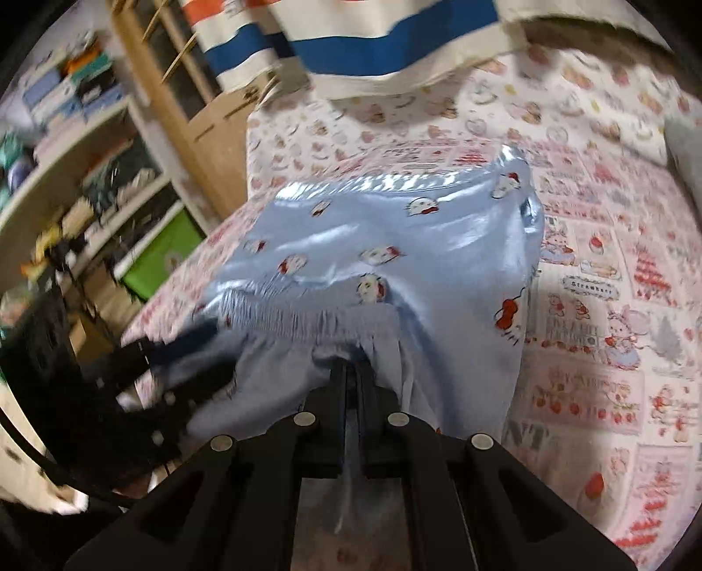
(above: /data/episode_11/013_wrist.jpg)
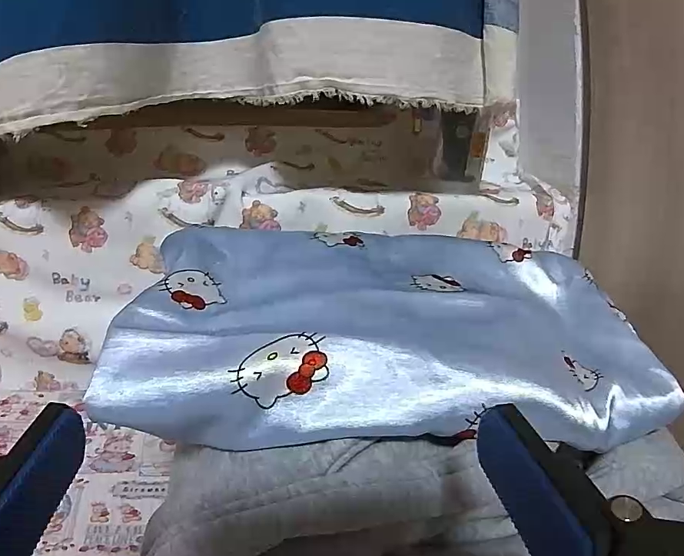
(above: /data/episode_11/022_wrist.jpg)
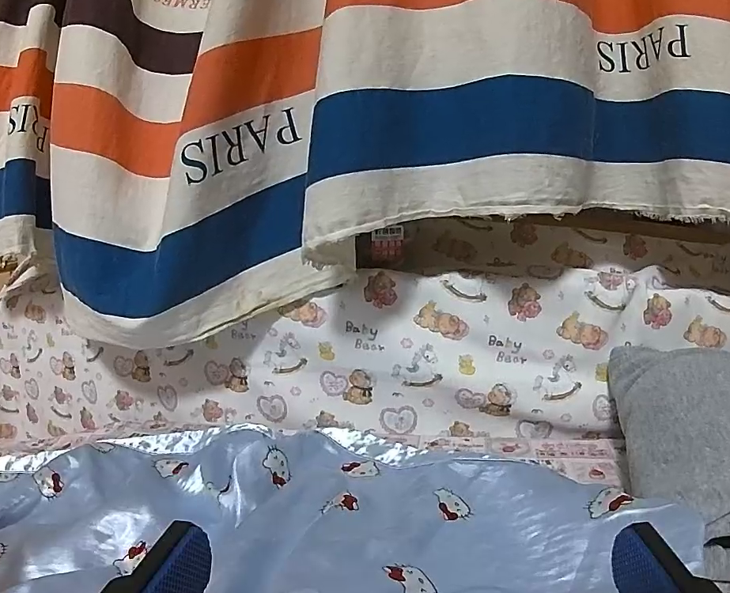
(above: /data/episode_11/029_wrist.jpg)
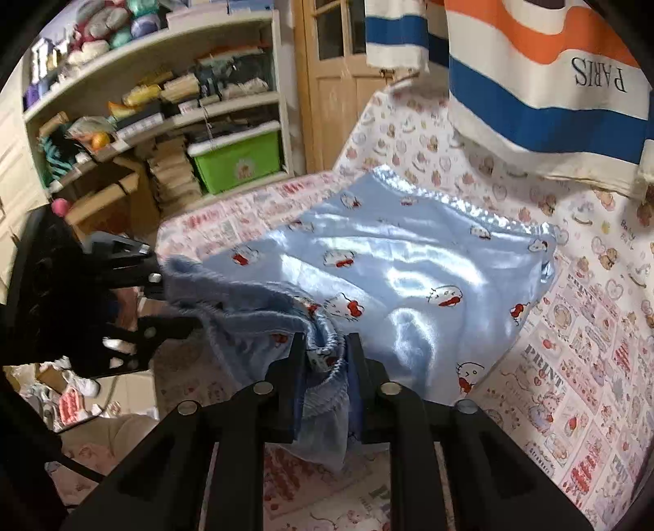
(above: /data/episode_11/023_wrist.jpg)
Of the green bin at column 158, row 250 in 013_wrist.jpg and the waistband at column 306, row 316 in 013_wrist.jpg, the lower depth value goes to the waistband.
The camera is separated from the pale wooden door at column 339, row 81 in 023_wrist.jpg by 81 cm.
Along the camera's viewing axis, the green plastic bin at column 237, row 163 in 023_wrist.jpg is 106 cm out.
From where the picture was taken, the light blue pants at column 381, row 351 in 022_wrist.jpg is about 16 cm away.
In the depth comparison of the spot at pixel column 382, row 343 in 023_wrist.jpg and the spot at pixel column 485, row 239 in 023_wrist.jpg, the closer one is the spot at pixel column 382, row 343 in 023_wrist.jpg.
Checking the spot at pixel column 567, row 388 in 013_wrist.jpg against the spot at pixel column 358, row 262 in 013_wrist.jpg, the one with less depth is the spot at pixel column 567, row 388 in 013_wrist.jpg.
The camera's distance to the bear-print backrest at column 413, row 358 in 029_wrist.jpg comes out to 43 cm.
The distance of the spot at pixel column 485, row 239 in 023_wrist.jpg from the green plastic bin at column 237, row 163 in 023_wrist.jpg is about 113 cm.
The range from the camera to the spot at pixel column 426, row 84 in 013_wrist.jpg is 26 cm.
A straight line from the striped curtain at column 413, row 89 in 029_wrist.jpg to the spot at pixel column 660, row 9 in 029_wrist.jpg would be 25 cm long.
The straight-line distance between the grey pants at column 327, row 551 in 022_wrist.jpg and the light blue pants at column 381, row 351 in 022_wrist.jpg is 7 cm.
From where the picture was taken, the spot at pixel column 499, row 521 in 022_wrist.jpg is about 18 cm away.
